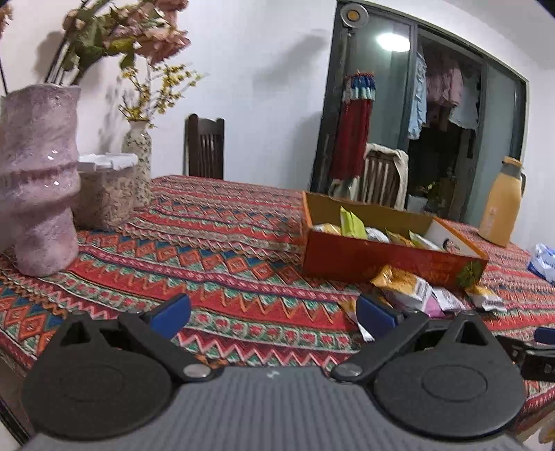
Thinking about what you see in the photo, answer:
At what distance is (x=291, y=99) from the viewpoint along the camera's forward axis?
185.9cm

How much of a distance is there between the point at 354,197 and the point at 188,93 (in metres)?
1.298

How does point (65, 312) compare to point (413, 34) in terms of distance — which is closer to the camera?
point (65, 312)

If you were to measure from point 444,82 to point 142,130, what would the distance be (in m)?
3.204

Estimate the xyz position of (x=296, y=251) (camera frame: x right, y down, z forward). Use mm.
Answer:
(36, 33, 419)

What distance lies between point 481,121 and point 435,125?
1.118 metres

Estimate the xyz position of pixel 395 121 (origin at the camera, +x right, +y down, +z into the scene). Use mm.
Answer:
(1060, -958, 1949)

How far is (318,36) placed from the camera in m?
1.649

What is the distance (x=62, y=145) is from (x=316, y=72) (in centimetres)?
203.2

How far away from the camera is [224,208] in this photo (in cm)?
57.5

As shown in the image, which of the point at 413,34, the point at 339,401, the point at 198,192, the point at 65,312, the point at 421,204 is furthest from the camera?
the point at 421,204

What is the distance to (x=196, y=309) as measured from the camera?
25.2 cm

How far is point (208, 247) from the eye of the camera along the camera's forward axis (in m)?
0.390

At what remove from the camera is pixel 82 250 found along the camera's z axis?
0.310m

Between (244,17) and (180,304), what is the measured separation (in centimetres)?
170.1

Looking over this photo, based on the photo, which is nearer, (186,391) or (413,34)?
(186,391)

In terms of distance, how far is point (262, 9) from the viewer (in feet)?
4.817

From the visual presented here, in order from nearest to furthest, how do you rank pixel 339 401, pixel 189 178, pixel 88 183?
pixel 339 401
pixel 88 183
pixel 189 178

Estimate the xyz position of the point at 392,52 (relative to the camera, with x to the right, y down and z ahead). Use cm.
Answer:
(106.4, -160.6, 173.2)

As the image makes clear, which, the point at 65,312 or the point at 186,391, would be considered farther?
the point at 65,312

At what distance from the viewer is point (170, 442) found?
0.112 ft

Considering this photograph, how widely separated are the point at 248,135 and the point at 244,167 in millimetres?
256

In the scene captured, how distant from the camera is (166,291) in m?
0.276
